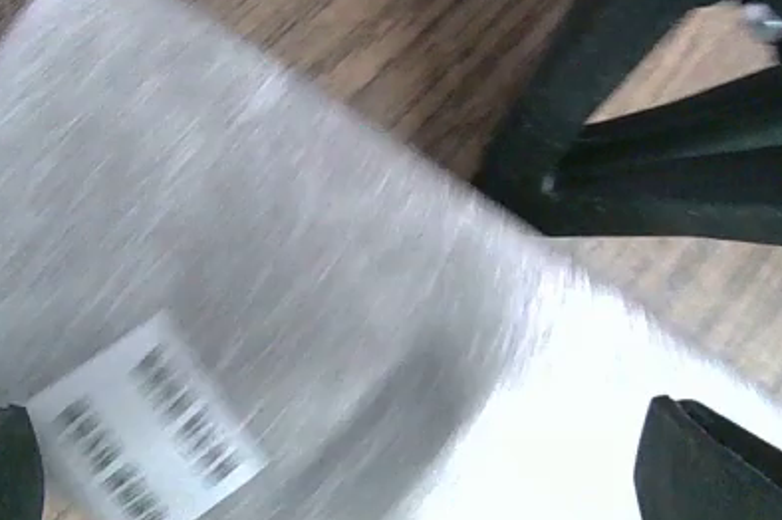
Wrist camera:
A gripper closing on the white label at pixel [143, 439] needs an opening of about 2.2cm.
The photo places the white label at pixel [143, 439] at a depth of 10.1cm.
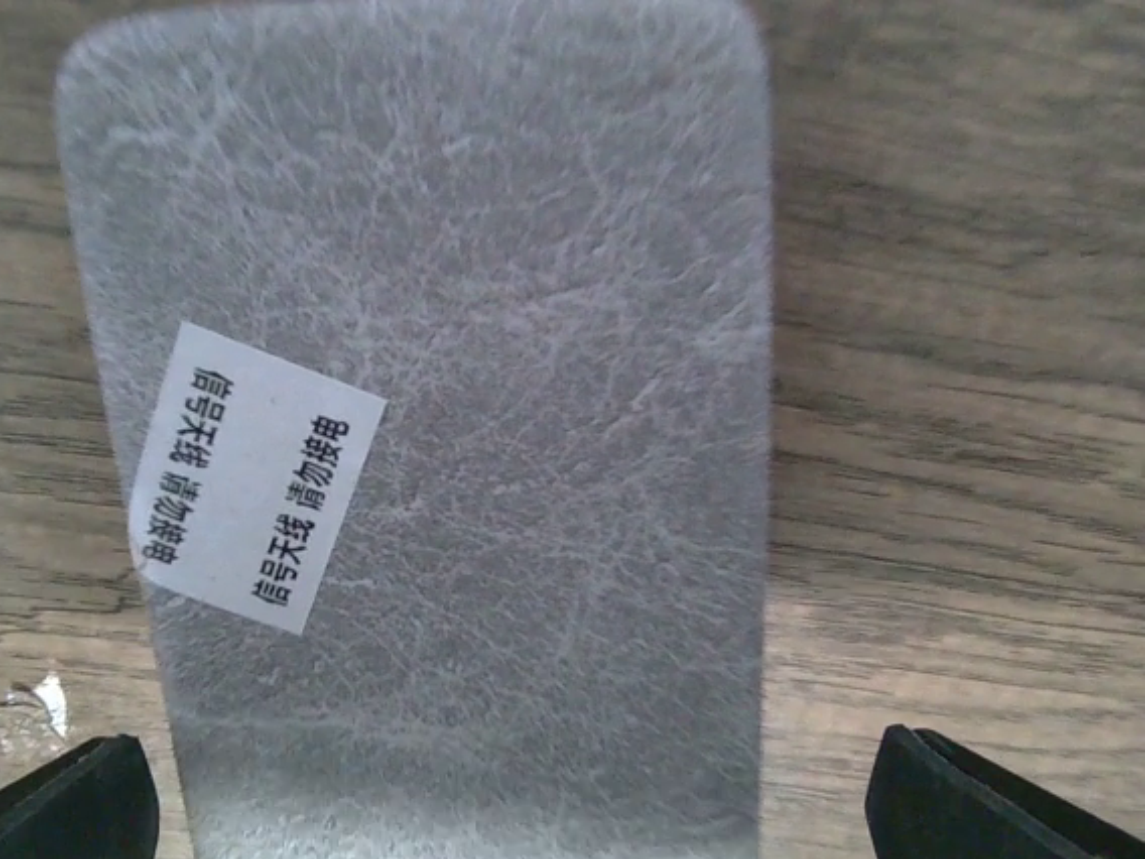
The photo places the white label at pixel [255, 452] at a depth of 7.3cm.
